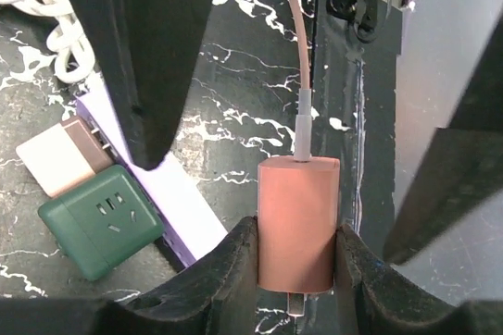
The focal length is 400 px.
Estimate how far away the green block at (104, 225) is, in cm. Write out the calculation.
Physical size ≈ 5.5 cm
Endpoints: (78, 186), (127, 258)
Apparent size = √((127 - 78)² + (258 - 186)²) = 87 px
Depth = focal length · physical size / apparent size = 400 · 5.5 / 87 = 25.3 cm
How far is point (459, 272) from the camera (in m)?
0.51
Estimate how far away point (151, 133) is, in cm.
10.1
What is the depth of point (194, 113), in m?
0.36
